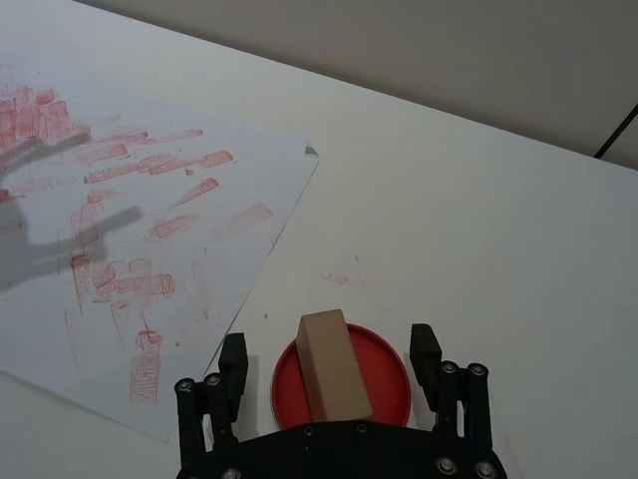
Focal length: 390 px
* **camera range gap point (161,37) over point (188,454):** 0.24 metres.
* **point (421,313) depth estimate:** 0.22 metres.
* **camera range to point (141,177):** 0.26 metres.
